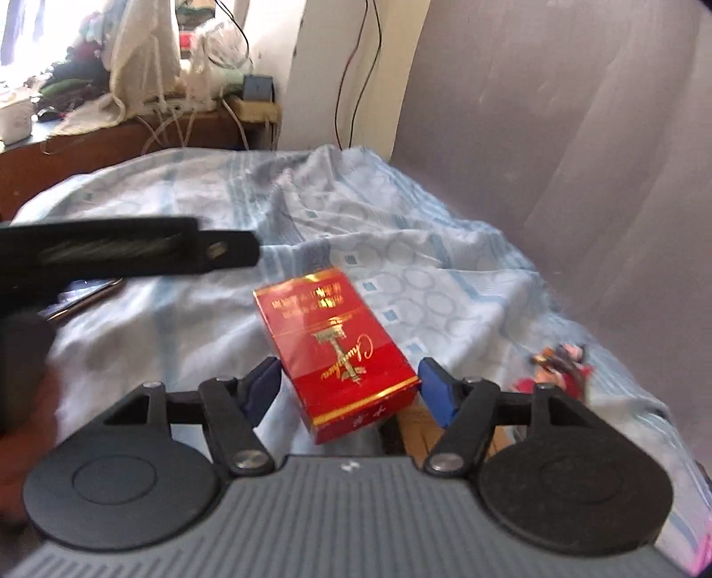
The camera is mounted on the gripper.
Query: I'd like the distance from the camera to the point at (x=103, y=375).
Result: 152 mm
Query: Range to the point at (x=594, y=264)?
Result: 314 mm
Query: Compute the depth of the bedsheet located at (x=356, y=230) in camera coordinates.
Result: 335 mm
